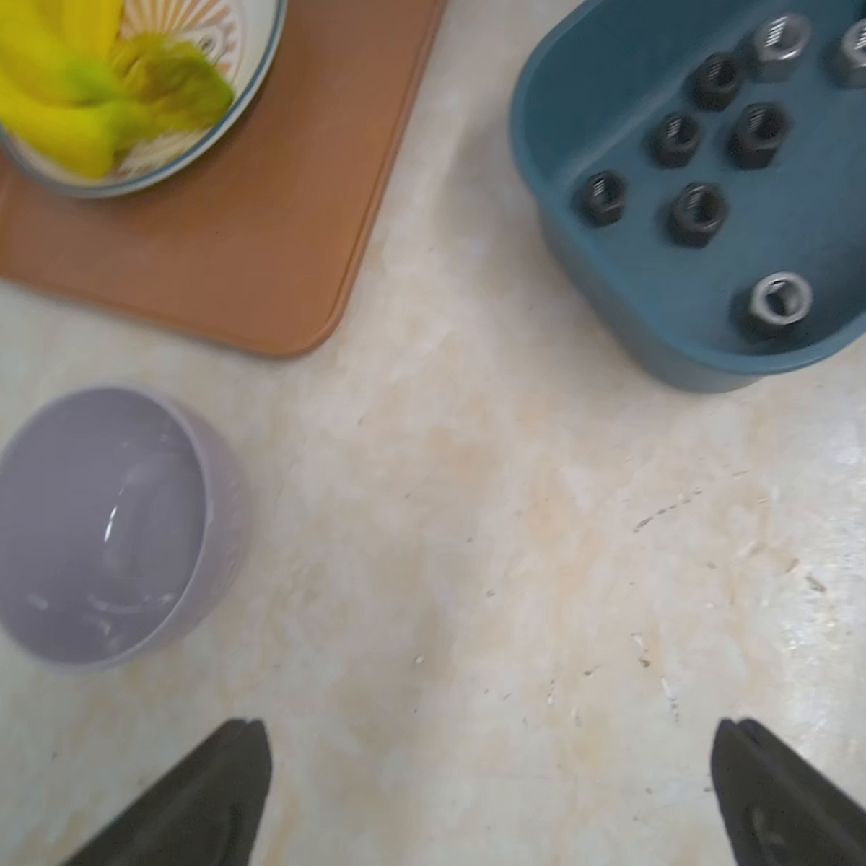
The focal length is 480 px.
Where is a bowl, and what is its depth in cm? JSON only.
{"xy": [114, 503], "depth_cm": 24.1}
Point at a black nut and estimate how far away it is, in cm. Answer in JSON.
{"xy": [763, 124], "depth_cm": 23.6}
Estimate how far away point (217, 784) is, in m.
0.076
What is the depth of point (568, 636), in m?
0.222
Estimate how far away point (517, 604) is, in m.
0.228
